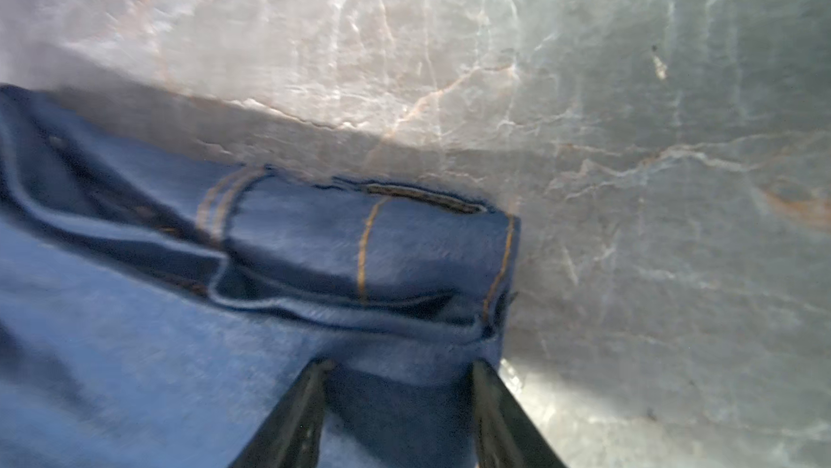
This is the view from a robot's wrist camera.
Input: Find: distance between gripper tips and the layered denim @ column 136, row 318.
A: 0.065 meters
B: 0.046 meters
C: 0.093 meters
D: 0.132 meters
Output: C
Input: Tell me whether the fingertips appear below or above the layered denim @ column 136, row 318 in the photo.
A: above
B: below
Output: B
